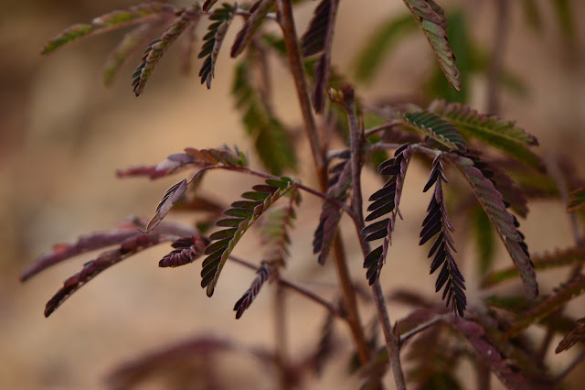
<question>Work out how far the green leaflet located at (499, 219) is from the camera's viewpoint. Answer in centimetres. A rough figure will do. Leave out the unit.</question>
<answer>22</answer>
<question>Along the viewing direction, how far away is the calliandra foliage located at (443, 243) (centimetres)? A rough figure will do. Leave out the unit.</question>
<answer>22</answer>
